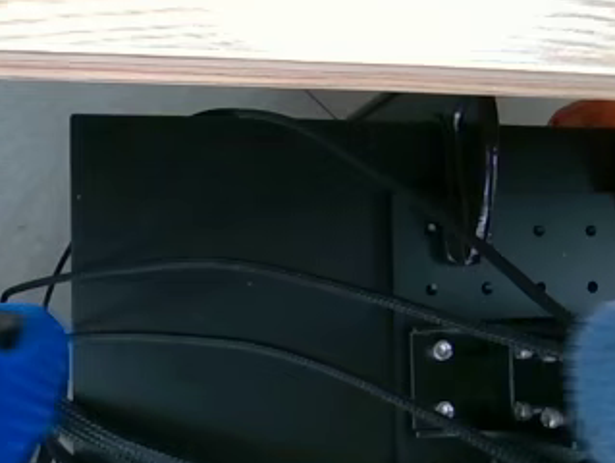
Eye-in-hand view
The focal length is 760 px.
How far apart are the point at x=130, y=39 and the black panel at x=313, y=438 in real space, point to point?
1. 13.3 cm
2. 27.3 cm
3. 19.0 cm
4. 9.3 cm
2. 27.3 cm
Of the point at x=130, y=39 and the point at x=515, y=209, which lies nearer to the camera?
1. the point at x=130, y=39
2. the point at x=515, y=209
1. the point at x=130, y=39
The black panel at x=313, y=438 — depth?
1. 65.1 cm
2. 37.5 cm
2. 37.5 cm
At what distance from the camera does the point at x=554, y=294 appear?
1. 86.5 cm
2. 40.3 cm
2. 40.3 cm
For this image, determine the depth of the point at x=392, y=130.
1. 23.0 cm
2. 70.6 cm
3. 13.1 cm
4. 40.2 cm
4. 40.2 cm
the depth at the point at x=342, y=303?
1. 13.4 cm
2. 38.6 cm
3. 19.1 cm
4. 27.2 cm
2. 38.6 cm
